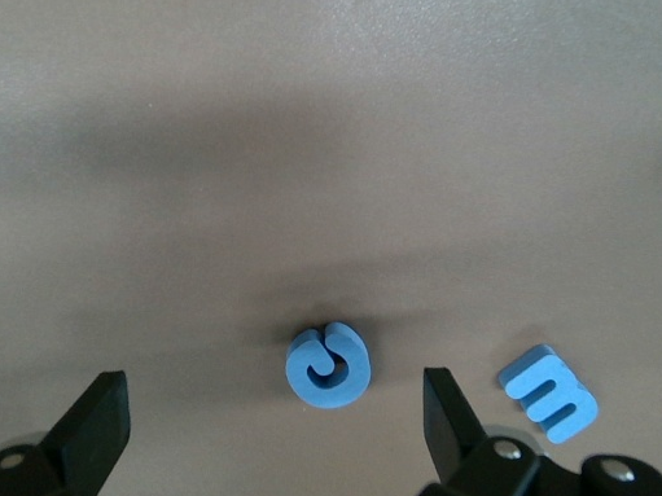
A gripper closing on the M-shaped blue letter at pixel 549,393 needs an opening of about 2.5 cm.
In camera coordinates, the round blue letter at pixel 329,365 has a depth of 18.9 cm.
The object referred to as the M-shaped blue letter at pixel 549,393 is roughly 3.8 cm long.
